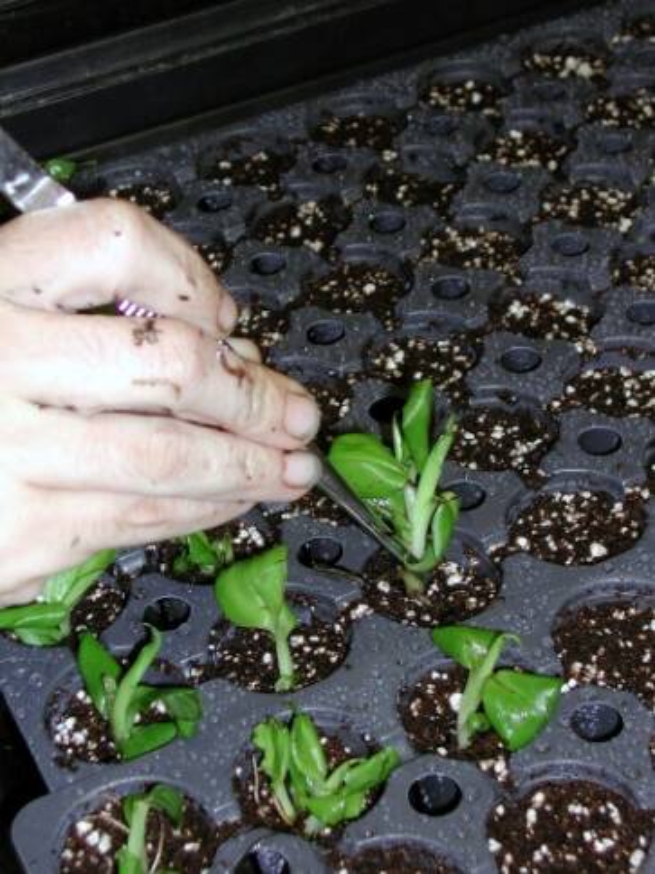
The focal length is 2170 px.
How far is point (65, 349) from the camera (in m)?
0.595
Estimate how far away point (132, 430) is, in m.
0.609
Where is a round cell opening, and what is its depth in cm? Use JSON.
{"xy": [596, 723], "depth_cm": 69.1}
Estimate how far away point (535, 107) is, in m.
0.903
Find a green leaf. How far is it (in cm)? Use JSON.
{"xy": [417, 421], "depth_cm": 72.2}
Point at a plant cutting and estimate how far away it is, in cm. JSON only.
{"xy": [405, 483], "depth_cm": 71.3}
